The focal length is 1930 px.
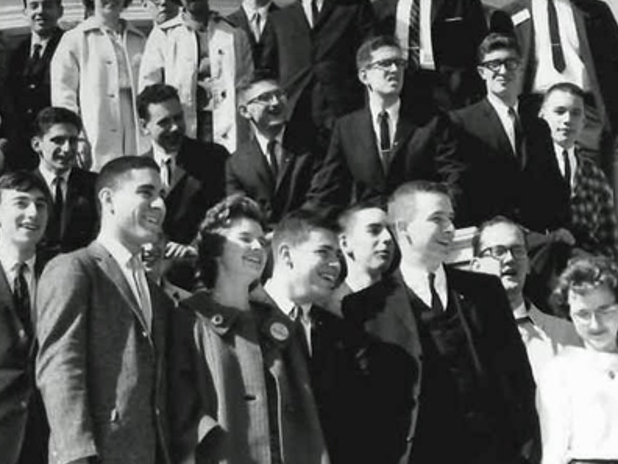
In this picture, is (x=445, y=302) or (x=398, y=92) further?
(x=398, y=92)

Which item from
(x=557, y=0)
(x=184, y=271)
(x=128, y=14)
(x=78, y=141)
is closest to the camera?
(x=184, y=271)

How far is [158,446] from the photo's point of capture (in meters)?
6.31

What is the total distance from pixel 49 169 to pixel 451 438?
8.92 ft

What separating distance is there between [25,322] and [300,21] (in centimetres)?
515

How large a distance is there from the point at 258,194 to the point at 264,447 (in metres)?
3.22

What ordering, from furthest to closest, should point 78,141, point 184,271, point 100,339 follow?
1. point 78,141
2. point 184,271
3. point 100,339

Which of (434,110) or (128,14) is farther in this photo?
(128,14)

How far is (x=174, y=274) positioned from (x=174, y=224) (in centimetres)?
204

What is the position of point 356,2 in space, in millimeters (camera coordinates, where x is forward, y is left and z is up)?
(11415, -274, 1341)

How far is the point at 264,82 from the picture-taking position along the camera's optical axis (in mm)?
9845

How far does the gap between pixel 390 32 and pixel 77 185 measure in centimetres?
321

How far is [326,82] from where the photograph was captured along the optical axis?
36.4ft

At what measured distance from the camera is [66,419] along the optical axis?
608 centimetres

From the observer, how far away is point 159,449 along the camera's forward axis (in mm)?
6318

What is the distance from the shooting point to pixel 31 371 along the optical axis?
643 centimetres

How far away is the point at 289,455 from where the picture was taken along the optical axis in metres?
6.60

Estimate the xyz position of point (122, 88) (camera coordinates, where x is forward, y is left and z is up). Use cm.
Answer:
(1100, 106, 82)

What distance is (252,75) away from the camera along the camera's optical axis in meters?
11.3

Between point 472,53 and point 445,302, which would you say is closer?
point 445,302

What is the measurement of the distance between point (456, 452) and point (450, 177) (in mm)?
2589

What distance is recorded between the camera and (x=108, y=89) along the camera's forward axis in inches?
431

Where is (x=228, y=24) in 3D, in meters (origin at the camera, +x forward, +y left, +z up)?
(11.60, 0.48, 1.24)
